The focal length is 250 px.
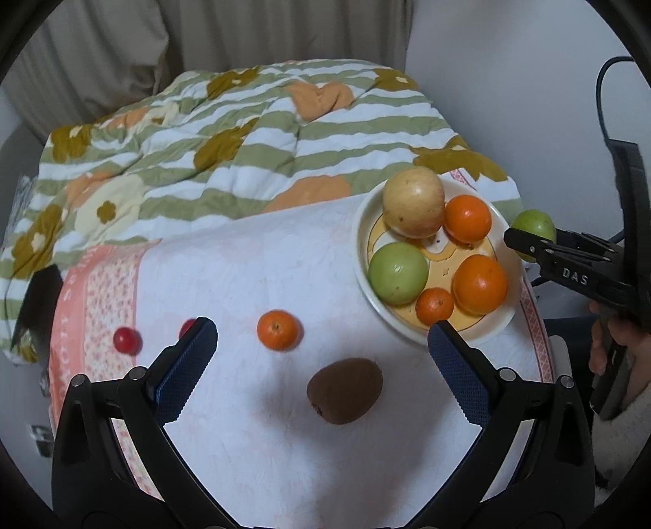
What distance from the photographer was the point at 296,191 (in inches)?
19.55

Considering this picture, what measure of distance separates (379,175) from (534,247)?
37.9 centimetres

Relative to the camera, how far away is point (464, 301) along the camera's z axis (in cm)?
20.3

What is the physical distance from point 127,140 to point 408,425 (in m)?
1.026

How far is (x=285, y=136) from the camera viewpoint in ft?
1.936

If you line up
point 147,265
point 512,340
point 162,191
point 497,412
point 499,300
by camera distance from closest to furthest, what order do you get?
1. point 497,412
2. point 499,300
3. point 512,340
4. point 147,265
5. point 162,191

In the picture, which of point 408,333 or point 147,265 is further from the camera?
point 147,265

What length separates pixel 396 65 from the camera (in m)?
0.981

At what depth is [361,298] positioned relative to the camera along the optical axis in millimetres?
241

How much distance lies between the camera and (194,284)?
0.803 ft

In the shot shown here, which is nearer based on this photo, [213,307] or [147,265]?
[213,307]

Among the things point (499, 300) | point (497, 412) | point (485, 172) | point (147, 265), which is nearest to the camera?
point (497, 412)

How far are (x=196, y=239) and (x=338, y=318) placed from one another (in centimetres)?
19.2

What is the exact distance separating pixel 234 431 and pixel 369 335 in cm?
16.1

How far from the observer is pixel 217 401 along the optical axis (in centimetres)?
19.0

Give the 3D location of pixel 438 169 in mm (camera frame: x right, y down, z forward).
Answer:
(239, -165, 467)

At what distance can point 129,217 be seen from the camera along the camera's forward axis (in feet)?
1.676

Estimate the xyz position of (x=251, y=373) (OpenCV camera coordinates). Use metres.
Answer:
(-0.068, 0.115, 0.205)

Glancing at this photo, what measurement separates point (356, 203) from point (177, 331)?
262mm

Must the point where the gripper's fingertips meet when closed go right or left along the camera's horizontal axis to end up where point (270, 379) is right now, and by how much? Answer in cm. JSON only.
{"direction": "left", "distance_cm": 4.9}

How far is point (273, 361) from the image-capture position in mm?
211

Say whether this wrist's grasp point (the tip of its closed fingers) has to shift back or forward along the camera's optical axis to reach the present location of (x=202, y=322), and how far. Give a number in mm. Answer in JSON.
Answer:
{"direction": "back", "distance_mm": 35}

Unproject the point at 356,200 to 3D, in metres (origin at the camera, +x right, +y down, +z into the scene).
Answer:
(0.043, -0.064, 0.325)

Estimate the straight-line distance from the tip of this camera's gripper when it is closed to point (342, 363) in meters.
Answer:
0.080

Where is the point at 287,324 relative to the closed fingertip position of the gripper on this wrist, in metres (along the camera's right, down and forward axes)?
(-0.031, 0.029, 0.071)

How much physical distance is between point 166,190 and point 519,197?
857 millimetres

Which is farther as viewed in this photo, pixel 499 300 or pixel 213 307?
pixel 213 307
